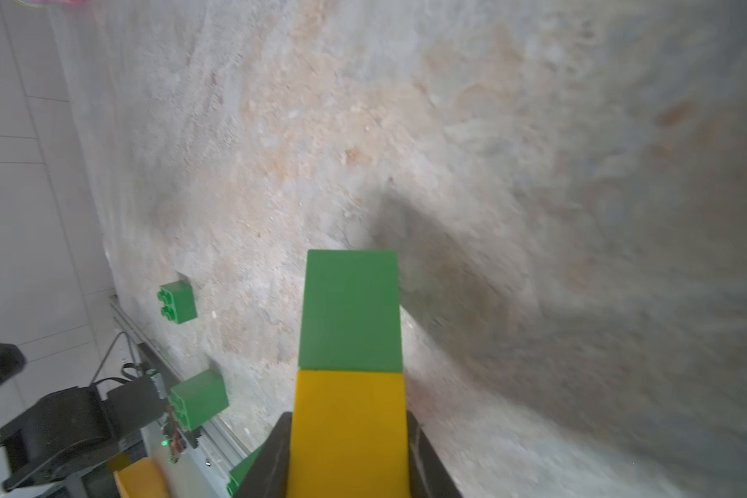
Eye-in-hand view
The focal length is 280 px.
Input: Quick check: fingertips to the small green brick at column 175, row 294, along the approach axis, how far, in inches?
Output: 7
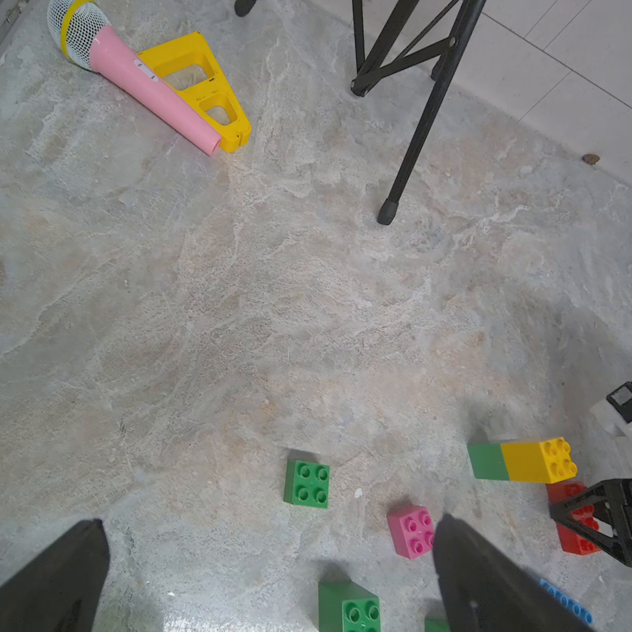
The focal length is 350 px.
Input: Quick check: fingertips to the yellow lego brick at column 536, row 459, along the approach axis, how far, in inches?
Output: 7
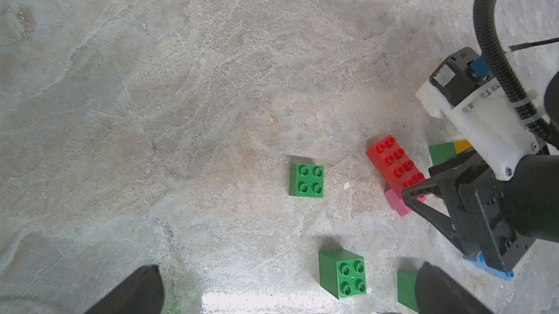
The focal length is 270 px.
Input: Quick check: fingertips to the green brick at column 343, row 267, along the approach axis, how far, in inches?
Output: 5
